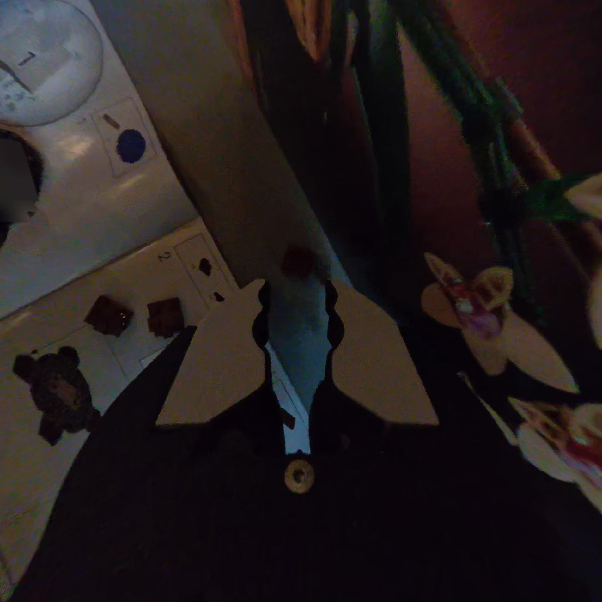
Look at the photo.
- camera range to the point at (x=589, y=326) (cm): 3
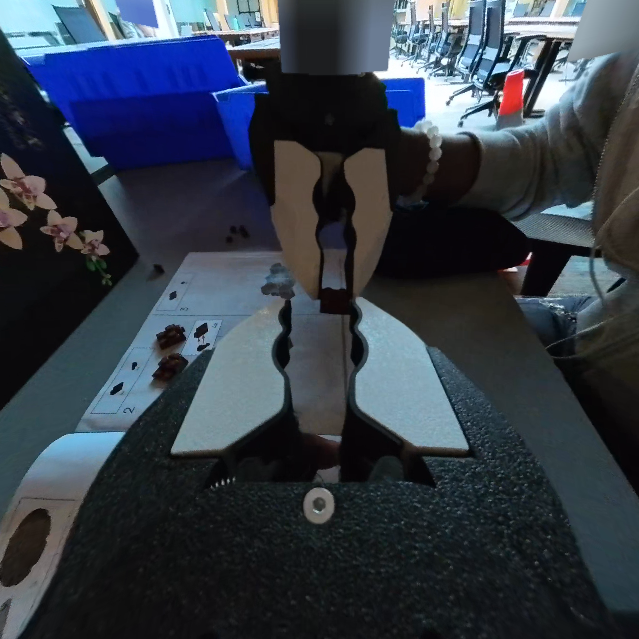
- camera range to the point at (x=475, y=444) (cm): 6
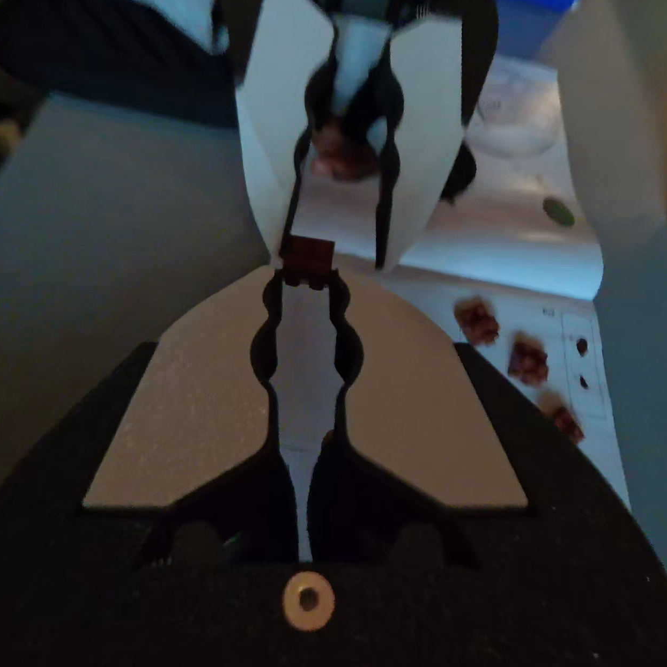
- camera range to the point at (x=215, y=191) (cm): 22
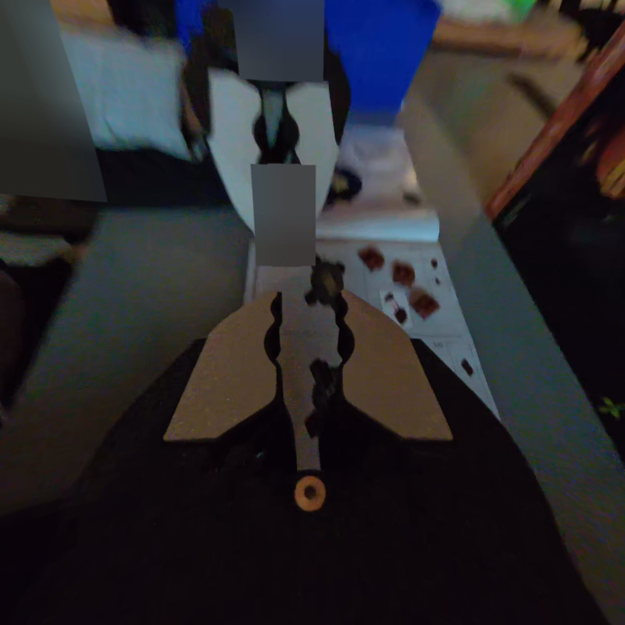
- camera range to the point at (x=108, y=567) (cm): 4
